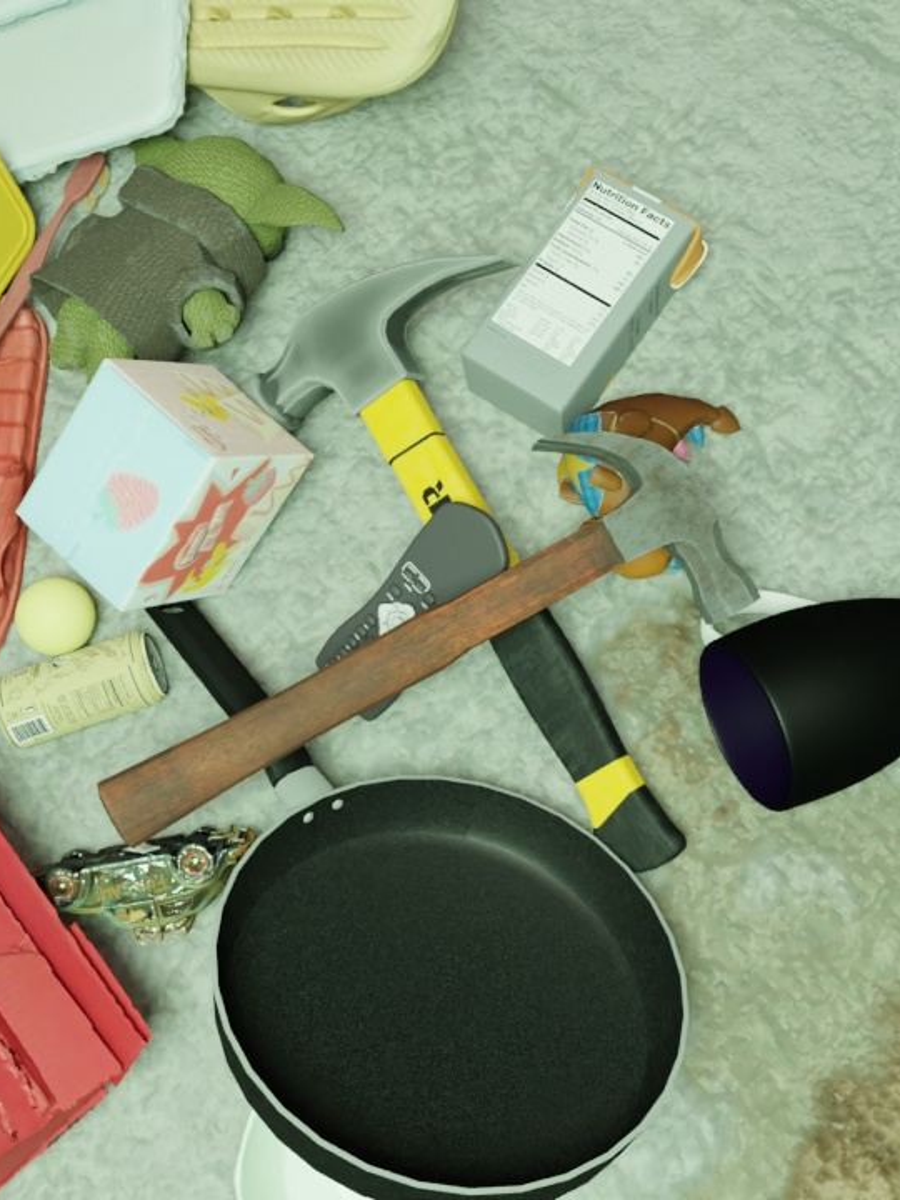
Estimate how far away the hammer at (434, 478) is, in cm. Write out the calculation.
Opposite edges: (445, 256), (632, 866)
True size across the view ~ 30.9 cm
Size in the image = sqrt((632 - 445)**2 + (866 - 256)**2) = 638 px
Focal length ~ 1530 px
Distance = focal length * true size / size in the image = 1530 * 30.9 / 638 = 74.1 cm
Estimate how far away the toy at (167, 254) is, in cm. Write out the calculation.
Opposite edges: (53, 366), (265, 156)
True size across the view ~ 15.6 cm
Size in the image = sqrt((265 - 53)**2 + (366 - 156)**2) = 298 px
Distance = focal length * true size / size in the image = 1530 * 15.6 / 298 = 80.1 cm
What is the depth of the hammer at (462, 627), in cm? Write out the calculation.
Opposite edges: (100, 794), (734, 556)
True size across the view ~ 30.1 cm
Size in the image = sqrt((734 - 100)**2 + (794 - 556)**2) = 677 px
Distance = focal length * true size / size in the image = 1530 * 30.1 / 677 = 68.0 cm
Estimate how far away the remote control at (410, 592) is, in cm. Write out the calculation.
Opposite edges: (317, 658), (509, 552)
True size across the view ~ 10.6 cm
Size in the image = sqrt((509 - 317)**2 + (658 - 552)**2) = 219 px
Distance = focal length * true size / size in the image = 1530 * 10.6 / 219 = 74.1 cm
